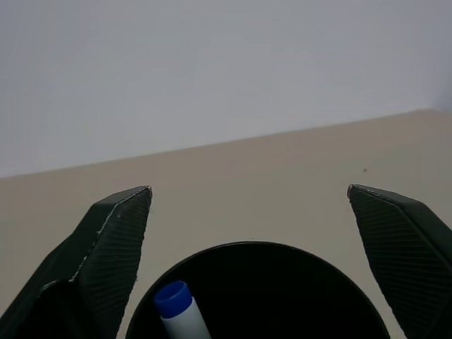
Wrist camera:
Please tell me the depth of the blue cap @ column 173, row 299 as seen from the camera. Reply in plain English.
The estimated depth of the blue cap @ column 173, row 299 from the camera is 13.7 cm.
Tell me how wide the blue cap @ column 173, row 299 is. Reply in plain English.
For the blue cap @ column 173, row 299, the width is 1.7 cm.
